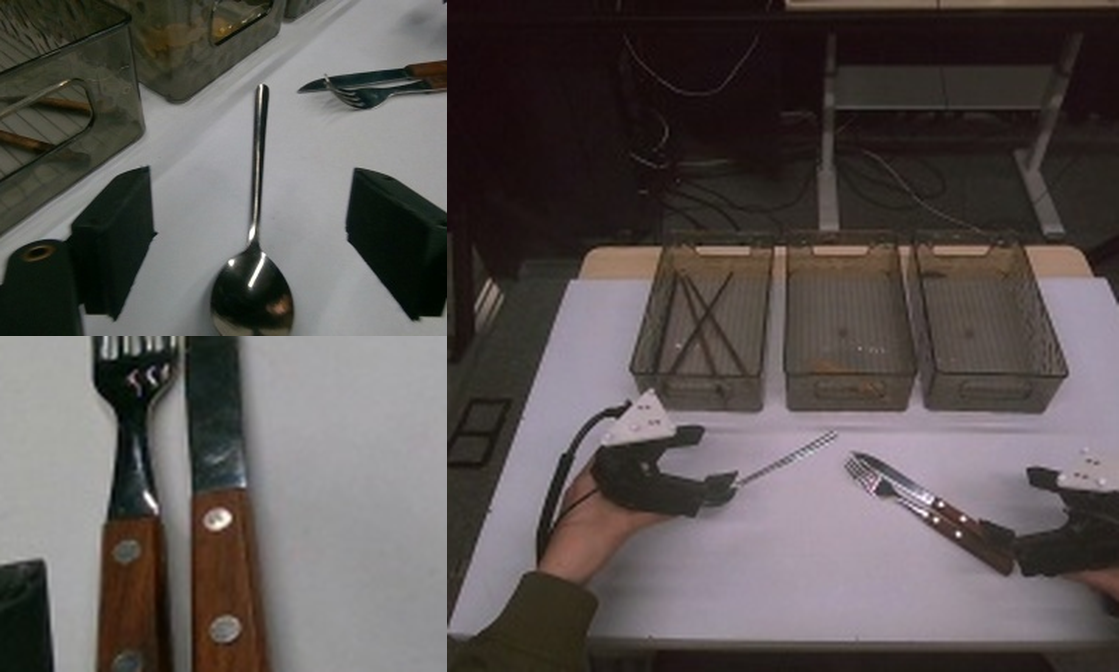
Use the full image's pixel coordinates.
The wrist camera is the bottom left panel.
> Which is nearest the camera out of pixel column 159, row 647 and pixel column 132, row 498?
Pixel column 159, row 647.
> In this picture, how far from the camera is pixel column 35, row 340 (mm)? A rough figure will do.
223mm.
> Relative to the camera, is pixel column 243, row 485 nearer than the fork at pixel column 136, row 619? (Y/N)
N.
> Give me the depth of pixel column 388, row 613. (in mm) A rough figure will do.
142mm.
